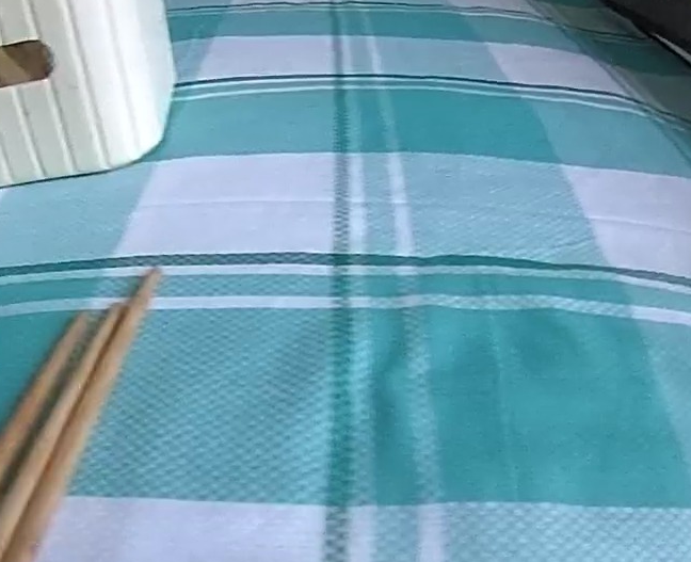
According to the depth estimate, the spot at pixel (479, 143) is 0.294m from the camera.
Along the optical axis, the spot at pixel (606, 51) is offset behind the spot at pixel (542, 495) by 0.287m.
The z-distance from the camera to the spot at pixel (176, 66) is 0.380m.
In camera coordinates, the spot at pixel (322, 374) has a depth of 0.178m.
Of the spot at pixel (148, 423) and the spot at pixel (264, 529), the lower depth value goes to the spot at pixel (264, 529).
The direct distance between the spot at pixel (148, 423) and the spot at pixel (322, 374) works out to 0.049m.
